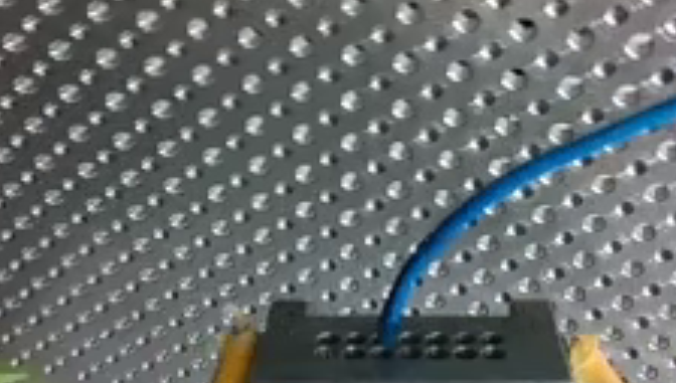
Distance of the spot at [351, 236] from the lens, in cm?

40

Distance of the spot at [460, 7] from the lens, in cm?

32

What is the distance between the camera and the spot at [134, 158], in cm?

40

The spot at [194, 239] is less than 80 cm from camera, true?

yes

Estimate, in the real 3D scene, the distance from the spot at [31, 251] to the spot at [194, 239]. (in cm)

9

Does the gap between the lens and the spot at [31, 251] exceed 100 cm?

no

